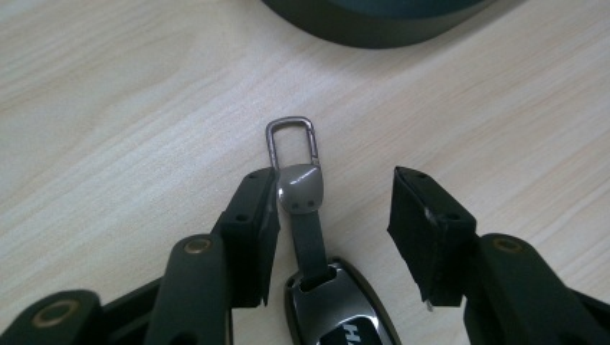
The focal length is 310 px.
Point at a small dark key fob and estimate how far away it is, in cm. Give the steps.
Pixel: (335, 312)
Opposite edges: (285, 301), (379, 301)
Size in pixels = 379 − 285 = 94 px
True size ≈ 3.8 cm
Distance from the camera = focal length × true size ÷ size in pixels = 310 × 3.8 ÷ 94 = 12.5 cm
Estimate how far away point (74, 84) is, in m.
0.130
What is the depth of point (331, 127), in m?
0.144
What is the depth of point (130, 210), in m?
0.132
